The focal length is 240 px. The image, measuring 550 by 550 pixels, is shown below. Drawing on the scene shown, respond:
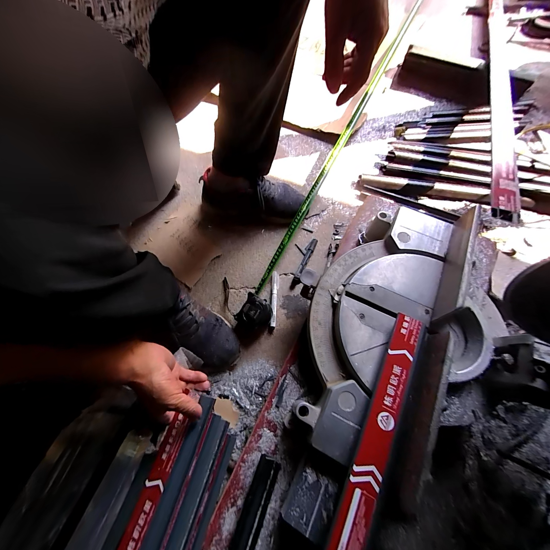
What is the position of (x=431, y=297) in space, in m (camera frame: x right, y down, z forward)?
(0.274, 0.039, 0.425)

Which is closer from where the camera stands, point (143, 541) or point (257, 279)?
point (143, 541)

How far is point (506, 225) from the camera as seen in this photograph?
56.9cm

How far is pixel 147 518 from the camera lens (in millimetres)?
350

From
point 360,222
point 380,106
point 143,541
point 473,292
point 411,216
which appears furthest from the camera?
point 380,106

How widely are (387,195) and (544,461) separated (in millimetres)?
569

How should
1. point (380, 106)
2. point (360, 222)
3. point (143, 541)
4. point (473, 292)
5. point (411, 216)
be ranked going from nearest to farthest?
point (143, 541) → point (473, 292) → point (411, 216) → point (360, 222) → point (380, 106)

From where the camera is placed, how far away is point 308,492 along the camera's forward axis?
1.112ft

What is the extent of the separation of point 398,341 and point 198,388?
349 millimetres

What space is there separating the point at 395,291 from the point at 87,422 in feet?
1.813

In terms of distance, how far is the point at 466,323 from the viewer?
0.398 metres

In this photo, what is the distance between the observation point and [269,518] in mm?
365

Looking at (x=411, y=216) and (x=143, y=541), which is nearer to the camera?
(x=143, y=541)

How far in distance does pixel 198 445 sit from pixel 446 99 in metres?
1.102

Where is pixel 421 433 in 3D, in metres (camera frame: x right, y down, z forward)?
(0.183, 0.198, 0.302)

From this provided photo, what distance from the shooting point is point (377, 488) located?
0.994ft

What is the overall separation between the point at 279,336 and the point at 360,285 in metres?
0.200

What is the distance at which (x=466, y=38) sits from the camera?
51.78 inches

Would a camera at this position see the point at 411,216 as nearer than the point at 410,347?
No

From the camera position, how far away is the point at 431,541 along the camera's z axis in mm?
347

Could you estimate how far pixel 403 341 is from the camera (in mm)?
379

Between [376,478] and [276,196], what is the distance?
0.542m

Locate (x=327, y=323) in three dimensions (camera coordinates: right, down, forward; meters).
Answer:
(0.094, 0.087, 0.432)
